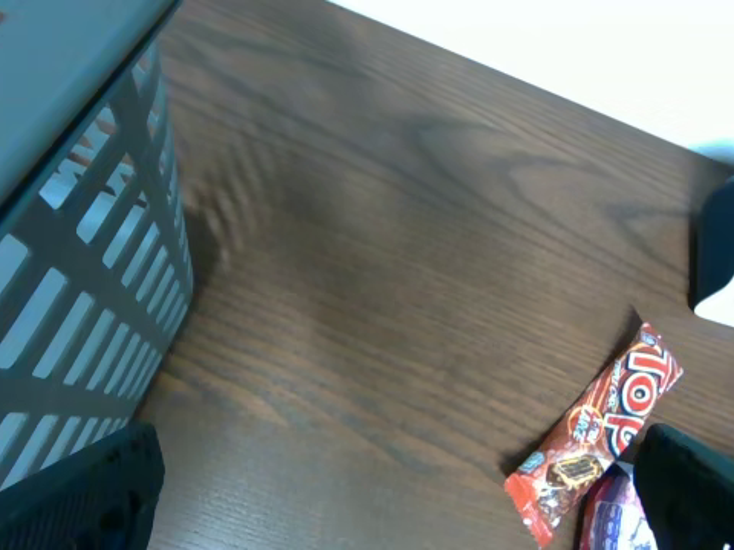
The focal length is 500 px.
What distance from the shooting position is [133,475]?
8.9cm

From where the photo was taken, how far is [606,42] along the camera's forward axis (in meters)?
0.390

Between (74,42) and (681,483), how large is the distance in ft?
0.392

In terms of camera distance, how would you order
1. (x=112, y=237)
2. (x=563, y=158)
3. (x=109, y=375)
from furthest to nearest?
(x=563, y=158) > (x=109, y=375) > (x=112, y=237)

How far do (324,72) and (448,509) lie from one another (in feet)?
1.154

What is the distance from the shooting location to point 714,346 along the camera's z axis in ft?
1.280

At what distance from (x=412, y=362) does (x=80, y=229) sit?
25.0 cm

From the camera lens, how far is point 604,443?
32.8 centimetres

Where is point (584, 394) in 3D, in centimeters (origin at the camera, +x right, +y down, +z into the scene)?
(16.3, 8.9, 35.9)

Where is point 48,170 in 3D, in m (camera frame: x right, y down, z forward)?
(-0.049, -0.016, 0.079)

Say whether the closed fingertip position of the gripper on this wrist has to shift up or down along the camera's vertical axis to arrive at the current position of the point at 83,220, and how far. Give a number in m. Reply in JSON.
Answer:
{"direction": "up", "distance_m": 0.049}

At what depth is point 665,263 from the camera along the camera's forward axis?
409mm

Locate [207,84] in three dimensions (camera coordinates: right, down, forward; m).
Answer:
(-0.126, -0.151, 0.401)

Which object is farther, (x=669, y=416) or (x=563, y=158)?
(x=563, y=158)

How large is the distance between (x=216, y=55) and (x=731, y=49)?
1.325 ft

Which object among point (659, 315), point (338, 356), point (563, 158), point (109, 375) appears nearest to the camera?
point (109, 375)

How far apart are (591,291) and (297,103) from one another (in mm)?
283

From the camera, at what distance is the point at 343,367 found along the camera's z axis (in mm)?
344

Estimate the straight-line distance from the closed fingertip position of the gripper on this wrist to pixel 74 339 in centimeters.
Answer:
11.8

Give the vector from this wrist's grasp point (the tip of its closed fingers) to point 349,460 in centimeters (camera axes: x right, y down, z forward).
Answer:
(-1.6, 8.8, 23.0)

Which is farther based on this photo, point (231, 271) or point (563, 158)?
point (563, 158)

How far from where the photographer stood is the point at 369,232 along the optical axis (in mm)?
380

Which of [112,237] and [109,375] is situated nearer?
[112,237]

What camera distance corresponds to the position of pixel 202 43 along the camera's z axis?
1.355 feet

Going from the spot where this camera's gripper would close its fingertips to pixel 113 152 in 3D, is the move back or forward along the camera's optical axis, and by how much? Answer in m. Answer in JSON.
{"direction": "forward", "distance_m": 0.041}

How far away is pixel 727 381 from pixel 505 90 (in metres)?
0.309

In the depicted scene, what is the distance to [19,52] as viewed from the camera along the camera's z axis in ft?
0.250
